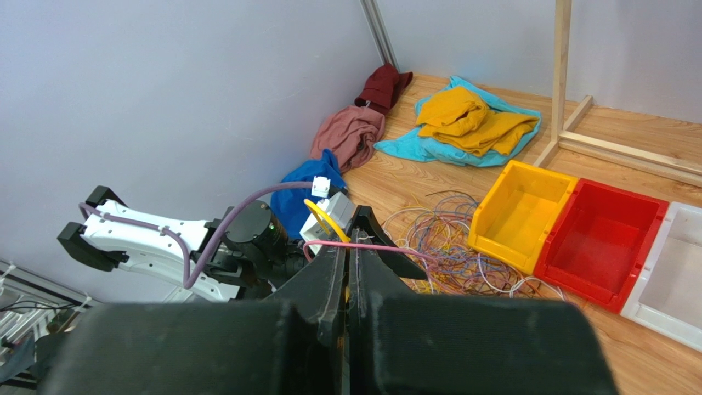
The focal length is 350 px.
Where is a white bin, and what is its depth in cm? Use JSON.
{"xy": [664, 302], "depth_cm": 51.4}
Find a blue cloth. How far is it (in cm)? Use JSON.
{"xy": [418, 148], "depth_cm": 87.8}
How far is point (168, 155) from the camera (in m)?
0.79
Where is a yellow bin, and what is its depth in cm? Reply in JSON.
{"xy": [515, 215], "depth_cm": 68.4}
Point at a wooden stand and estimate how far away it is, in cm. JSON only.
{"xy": [681, 170], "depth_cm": 58.8}
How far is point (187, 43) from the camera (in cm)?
73.6
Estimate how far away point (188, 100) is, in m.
0.78
